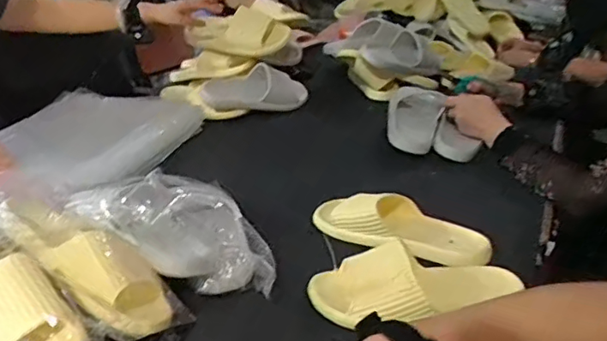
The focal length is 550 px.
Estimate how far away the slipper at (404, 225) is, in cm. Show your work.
Edge pixels: (315, 209), (492, 251)
Real size across the line of sight ≈ 25.9 cm
Size in pixels = √((492 - 315)² + (251 - 209)²) = 182 px
Depth = focal length · real size / size in pixels = 550 · 25.9 / 182 = 78.3 cm
